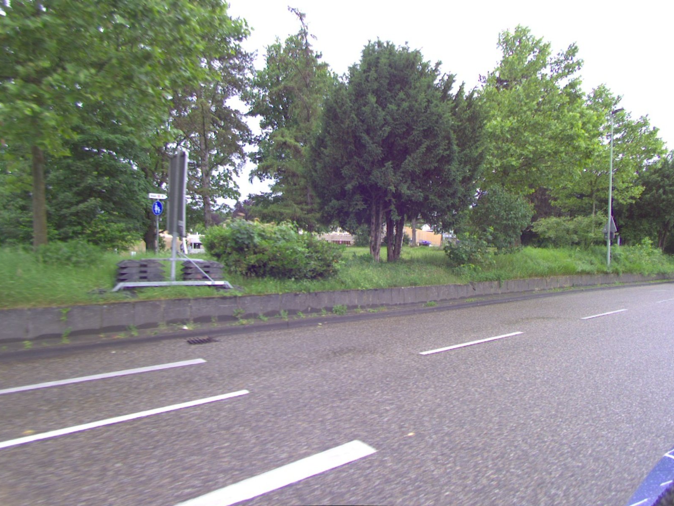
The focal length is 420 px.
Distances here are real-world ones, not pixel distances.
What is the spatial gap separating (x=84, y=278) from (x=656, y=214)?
3871cm

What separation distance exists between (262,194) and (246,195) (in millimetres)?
1761

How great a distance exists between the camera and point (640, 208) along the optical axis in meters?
32.1

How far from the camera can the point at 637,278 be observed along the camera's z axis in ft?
76.5

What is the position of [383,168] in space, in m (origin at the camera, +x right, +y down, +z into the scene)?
(1.35, -2.33, 12.01)

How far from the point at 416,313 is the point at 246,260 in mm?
4606

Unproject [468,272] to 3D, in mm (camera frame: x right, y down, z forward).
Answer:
(4515, 626, 14305)

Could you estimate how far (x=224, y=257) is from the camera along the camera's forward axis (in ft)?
33.7

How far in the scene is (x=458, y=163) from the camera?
13.4 m

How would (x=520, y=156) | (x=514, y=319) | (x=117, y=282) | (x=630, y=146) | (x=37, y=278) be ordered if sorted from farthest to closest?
1. (x=630, y=146)
2. (x=520, y=156)
3. (x=514, y=319)
4. (x=117, y=282)
5. (x=37, y=278)

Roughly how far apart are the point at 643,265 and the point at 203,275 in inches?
1003

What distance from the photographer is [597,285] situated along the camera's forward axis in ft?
63.3

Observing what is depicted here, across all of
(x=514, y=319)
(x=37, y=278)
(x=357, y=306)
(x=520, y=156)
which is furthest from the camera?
(x=520, y=156)

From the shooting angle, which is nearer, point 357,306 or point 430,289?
point 357,306

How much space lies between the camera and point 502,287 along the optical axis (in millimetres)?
14904

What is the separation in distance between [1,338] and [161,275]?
114 inches

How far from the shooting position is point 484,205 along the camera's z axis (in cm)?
1726

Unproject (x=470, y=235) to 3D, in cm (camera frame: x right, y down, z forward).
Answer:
(556, -73, 1732)

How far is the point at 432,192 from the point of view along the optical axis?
1302cm

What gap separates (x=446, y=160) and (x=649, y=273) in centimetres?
1937

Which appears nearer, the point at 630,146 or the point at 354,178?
the point at 354,178

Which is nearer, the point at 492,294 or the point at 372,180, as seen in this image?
the point at 372,180

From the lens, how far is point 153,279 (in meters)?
8.18
